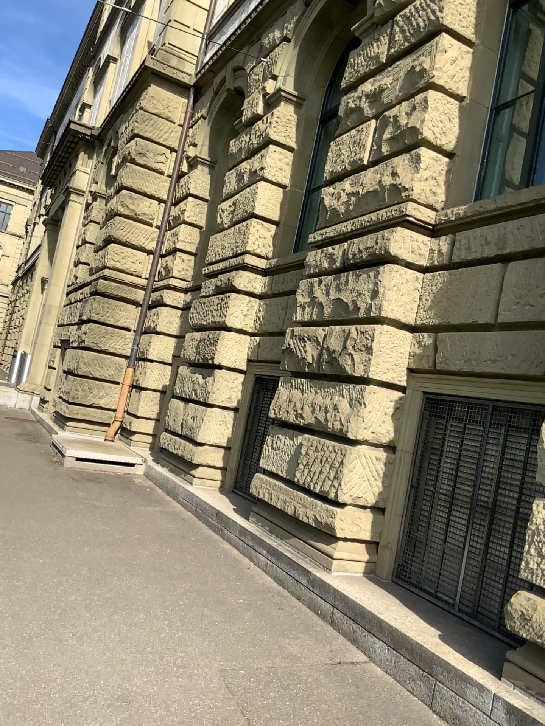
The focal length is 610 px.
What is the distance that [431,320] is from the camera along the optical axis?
4.93m

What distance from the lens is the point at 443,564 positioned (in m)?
4.56

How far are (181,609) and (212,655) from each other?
0.53m

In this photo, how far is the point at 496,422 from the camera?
4336 mm

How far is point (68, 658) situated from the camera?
3152 millimetres

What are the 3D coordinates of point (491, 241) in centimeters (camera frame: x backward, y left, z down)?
(-450, -163, -85)

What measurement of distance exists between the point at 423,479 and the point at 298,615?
153cm

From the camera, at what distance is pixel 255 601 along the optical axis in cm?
430

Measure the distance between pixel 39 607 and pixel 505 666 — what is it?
2.68m

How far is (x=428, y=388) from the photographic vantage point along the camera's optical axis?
4.89m

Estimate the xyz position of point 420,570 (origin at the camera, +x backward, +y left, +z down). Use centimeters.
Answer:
(-477, -117, 170)

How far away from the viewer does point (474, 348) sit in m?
4.45

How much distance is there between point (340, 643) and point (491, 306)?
2.54 metres

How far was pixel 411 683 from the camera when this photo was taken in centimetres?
351

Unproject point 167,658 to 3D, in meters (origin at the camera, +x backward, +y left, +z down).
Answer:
(-3.34, 0.57, 1.67)

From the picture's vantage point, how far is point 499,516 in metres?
4.19
